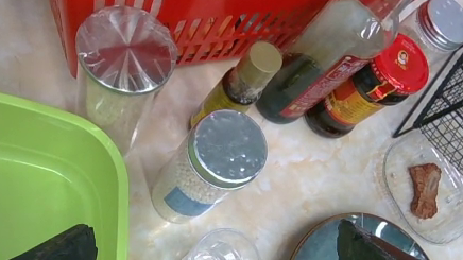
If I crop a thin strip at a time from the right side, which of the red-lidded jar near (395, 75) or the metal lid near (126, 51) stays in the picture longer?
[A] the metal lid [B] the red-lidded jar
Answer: A
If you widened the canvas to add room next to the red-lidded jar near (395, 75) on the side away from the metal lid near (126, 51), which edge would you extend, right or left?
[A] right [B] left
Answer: A
